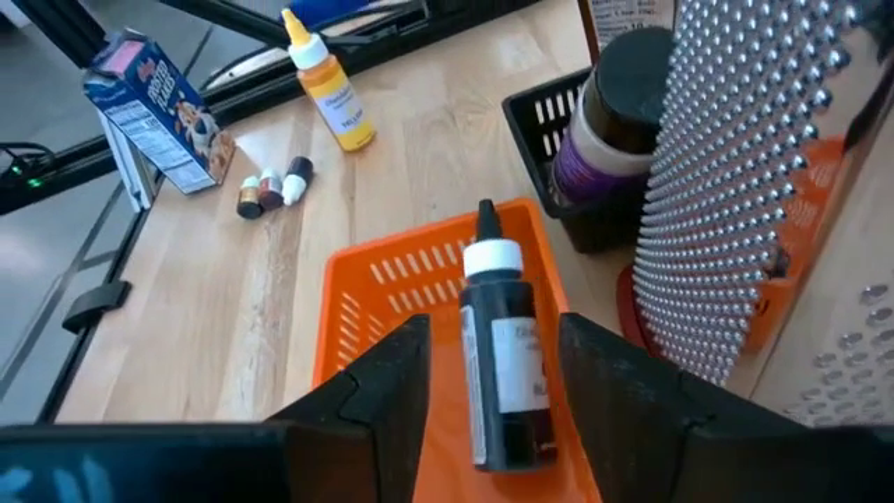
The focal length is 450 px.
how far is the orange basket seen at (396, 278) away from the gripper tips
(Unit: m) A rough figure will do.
Approx. 0.15 m.
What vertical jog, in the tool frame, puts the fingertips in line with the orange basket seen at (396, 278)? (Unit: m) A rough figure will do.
0.04 m down.
